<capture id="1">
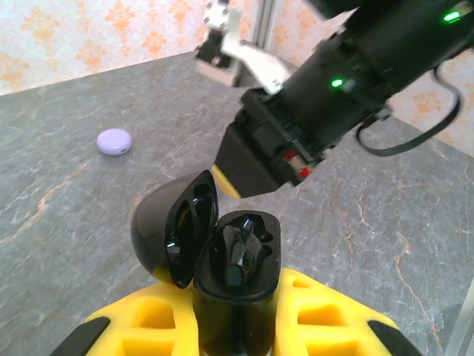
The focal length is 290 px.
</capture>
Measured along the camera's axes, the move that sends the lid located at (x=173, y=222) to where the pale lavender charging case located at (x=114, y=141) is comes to 6 inches left, 3 inches up and 14 inches forward.
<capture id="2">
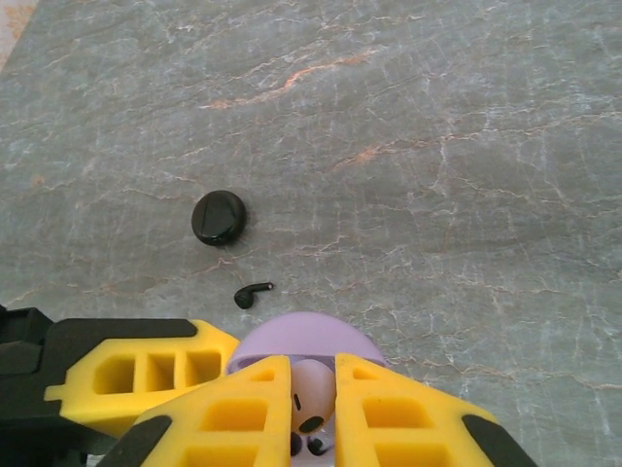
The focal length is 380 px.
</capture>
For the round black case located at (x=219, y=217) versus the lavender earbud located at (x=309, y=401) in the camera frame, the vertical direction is up.
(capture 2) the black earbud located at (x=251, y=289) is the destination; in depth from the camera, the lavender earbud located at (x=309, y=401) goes farther
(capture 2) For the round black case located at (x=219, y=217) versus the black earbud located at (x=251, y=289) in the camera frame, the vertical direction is up.
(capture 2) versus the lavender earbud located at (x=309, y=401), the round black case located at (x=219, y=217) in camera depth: farther
